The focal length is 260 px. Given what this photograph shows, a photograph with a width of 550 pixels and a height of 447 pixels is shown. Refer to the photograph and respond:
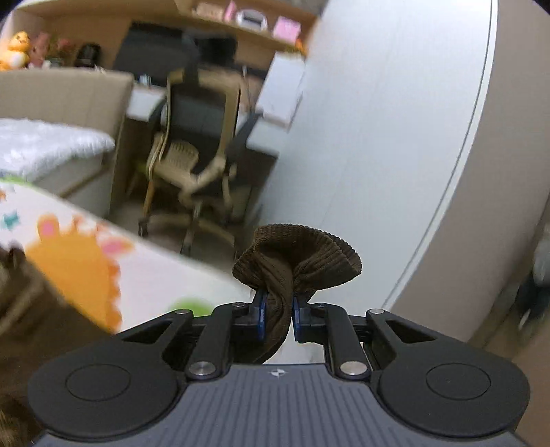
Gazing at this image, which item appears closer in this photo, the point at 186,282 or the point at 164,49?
the point at 186,282

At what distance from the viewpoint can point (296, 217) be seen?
97.5cm

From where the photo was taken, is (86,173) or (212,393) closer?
(212,393)

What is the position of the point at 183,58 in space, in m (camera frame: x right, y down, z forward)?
(-0.598, -1.110, 1.262)

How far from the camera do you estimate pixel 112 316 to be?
0.21 meters

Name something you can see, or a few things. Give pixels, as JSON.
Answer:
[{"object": "sweater", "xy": [297, 254]}]

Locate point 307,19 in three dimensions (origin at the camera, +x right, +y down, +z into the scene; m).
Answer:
(0.213, -1.532, 1.333)

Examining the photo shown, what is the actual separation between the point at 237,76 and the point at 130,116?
2.766ft

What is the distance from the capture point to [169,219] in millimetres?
1294

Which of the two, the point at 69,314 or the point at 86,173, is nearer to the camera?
the point at 69,314

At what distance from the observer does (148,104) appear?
1.09 metres

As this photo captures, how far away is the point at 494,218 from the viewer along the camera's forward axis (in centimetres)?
40.8

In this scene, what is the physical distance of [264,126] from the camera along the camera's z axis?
1.31 meters

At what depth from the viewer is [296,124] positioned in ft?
4.05

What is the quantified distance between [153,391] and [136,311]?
0.743 ft

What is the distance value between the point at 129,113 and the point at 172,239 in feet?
2.44

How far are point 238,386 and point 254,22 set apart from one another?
6.456 feet

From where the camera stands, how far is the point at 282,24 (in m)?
1.31
